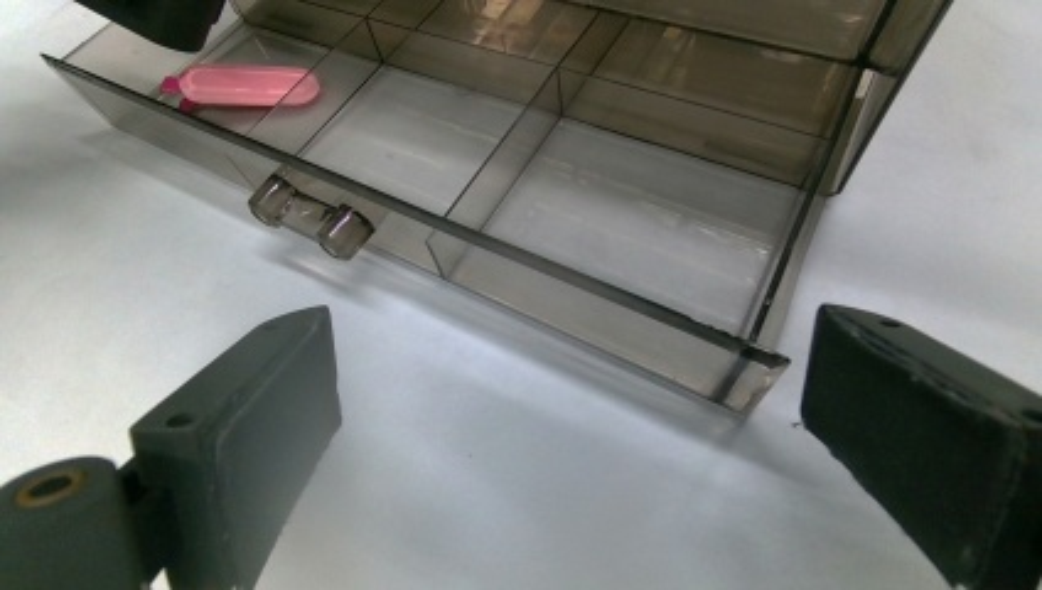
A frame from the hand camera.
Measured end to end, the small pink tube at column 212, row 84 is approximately 5.3 cm.
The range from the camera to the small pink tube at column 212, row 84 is 17.9 cm.
